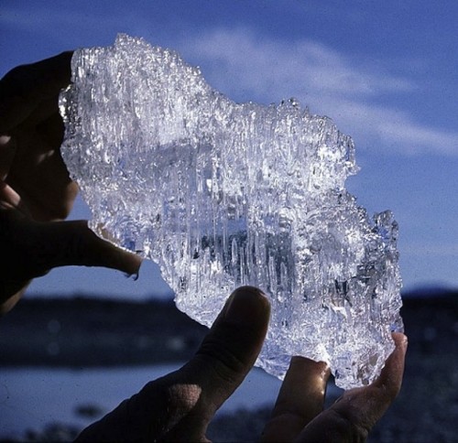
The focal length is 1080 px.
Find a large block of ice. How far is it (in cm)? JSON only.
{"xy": [234, 205], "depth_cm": 47.5}
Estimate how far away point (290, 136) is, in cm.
48.0
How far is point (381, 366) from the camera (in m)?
0.473
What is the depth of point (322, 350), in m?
0.478
